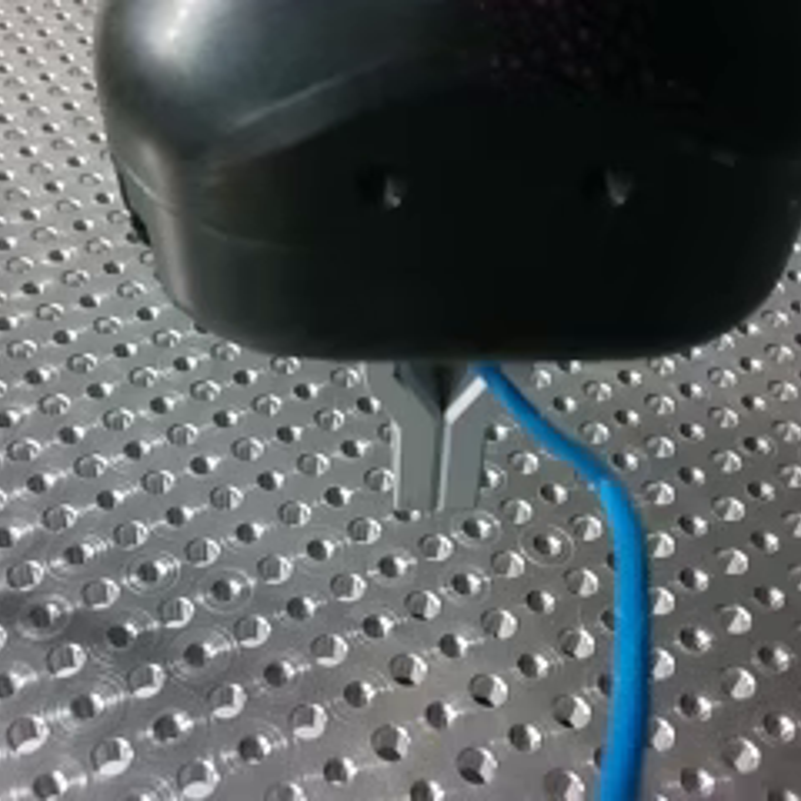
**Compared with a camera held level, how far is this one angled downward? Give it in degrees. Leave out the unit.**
42

